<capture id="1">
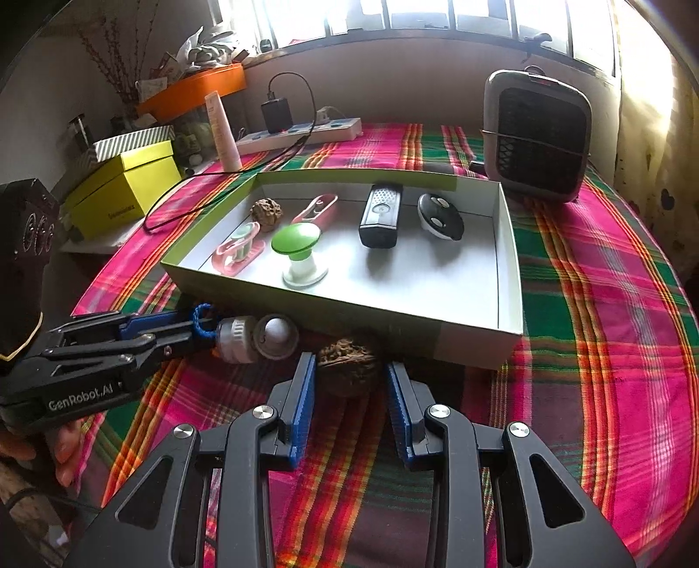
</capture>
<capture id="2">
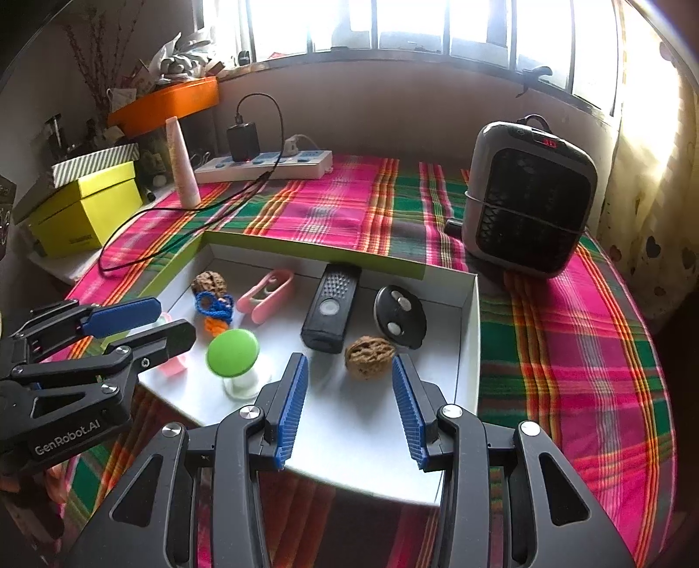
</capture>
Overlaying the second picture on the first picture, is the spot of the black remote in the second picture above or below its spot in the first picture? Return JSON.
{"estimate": "below"}

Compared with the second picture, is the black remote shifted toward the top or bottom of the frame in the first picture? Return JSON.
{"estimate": "top"}

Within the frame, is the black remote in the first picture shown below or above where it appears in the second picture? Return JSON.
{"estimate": "above"}

